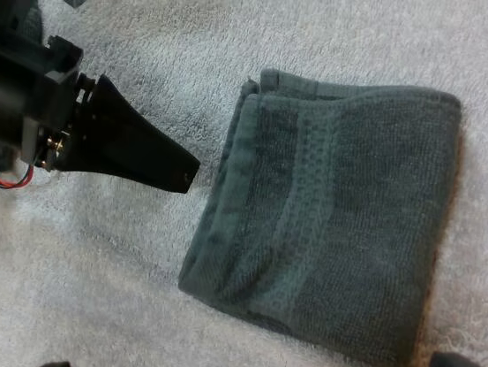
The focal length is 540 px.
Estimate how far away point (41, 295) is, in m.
0.414
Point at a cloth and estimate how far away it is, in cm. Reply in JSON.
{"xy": [312, 248], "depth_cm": 31.9}
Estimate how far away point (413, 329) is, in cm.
28.0
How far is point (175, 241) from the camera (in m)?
0.370
